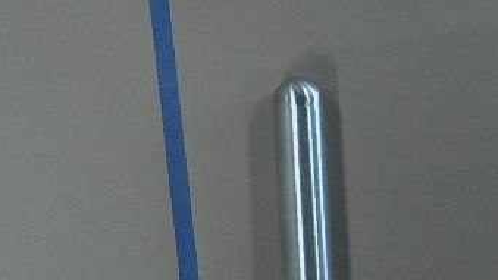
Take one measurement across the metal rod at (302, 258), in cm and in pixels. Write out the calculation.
Actual size ≈ 2.3 cm
Endpoints: (283, 259), (330, 257)
Size in the image = √((330 − 283)² + (259 − 257)²) = 47 px
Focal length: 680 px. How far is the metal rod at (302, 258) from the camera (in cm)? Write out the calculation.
Depth = focal length × actual size / size in the image = 680 × 2.3 / 47 = 33.3 cm
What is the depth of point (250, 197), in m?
0.349
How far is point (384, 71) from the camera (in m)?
0.346
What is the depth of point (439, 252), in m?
0.354
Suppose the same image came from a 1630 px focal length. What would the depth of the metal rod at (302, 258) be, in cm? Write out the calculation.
Depth = focal length × actual size / size in the image = 1630 × 2.3 / 47 = 79.8 cm
